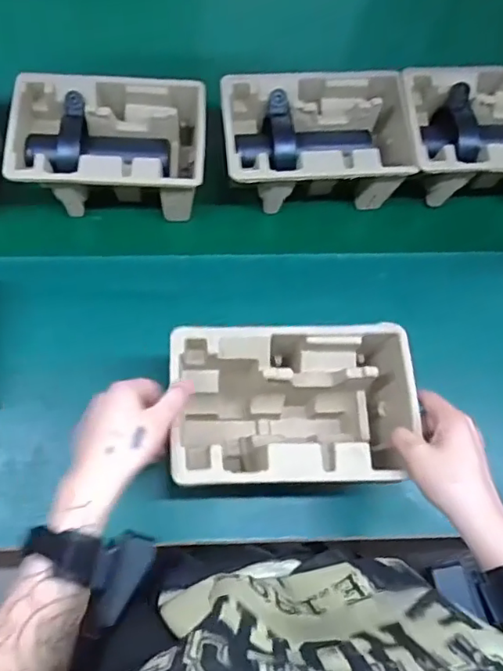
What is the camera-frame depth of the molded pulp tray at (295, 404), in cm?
56.2
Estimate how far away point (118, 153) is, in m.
0.642
